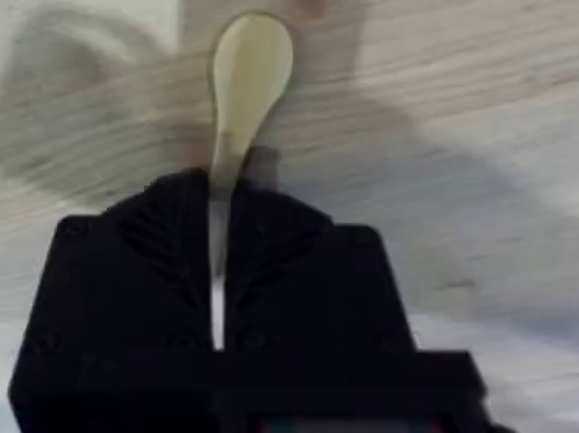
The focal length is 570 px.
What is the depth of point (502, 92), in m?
0.188
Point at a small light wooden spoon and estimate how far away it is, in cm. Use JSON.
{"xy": [253, 59], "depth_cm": 17.6}
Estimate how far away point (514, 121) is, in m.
0.192
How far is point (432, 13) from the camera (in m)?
0.177
